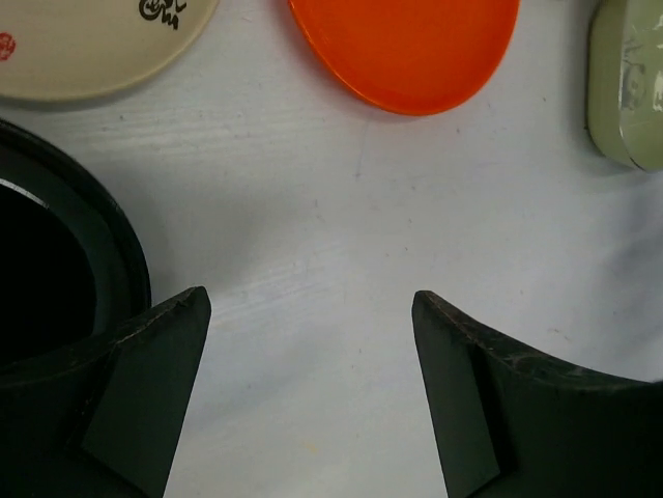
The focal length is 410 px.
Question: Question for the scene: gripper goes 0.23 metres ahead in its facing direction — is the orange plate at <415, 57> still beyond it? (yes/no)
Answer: No

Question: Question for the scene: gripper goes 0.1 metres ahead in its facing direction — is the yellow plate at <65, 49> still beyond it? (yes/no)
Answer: No

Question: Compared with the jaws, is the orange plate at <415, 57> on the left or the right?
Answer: Right

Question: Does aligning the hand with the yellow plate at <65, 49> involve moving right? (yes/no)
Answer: No

